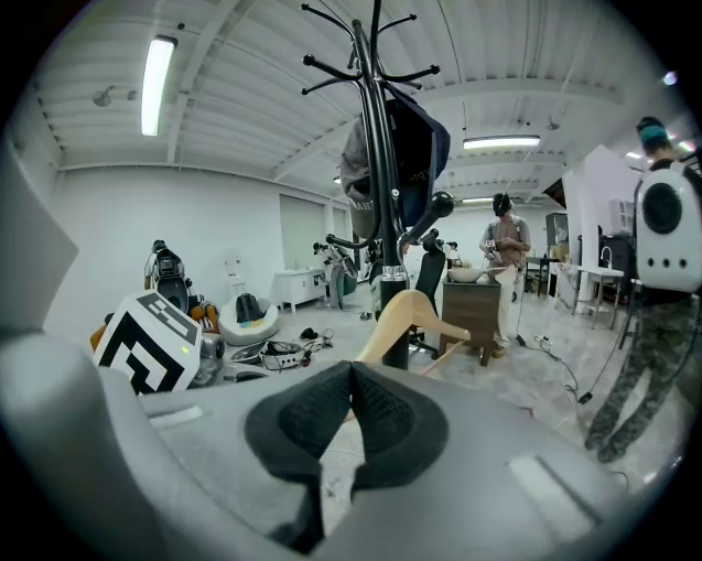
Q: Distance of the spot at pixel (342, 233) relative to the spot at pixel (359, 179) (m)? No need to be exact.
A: 4.5 m
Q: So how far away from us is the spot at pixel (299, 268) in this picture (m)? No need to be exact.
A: 3.8 m
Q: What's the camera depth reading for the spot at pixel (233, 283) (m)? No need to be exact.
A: 2.4 m
